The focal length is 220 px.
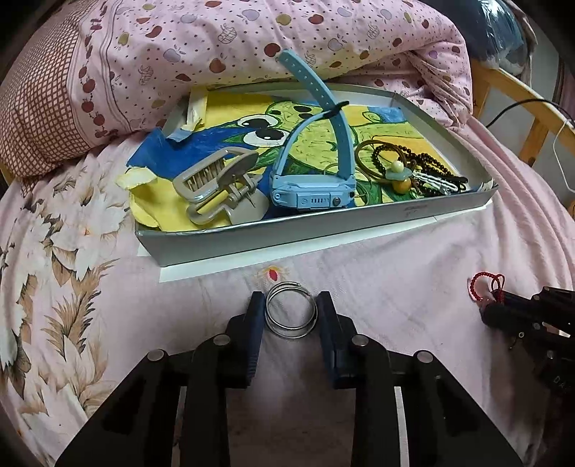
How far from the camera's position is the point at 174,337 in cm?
10.0

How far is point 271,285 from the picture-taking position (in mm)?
125

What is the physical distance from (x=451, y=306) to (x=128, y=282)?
218mm

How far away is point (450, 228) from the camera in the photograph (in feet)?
0.527

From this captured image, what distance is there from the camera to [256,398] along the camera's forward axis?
8.5 cm

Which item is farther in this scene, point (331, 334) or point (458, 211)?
point (458, 211)

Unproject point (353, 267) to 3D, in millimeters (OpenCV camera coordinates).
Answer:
(41, 16, 135)

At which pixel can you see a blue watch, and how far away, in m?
(313, 194), 0.127 m

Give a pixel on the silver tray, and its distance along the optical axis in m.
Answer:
(288, 234), 0.129 m

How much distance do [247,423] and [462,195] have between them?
22.1 cm

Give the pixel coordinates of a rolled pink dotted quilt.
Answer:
(252, 47)

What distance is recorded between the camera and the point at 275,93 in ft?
0.872

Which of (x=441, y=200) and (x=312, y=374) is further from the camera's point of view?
(x=441, y=200)

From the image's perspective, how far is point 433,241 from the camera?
15.0 centimetres

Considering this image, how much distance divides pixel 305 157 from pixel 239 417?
0.679ft

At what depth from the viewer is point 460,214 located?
172mm

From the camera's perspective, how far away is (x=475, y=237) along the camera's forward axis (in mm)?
156

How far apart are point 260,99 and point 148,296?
28.0 cm

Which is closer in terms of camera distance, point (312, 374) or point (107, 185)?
point (312, 374)

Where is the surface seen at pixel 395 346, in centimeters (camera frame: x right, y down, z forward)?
(6.0, 5.8, 10.3)
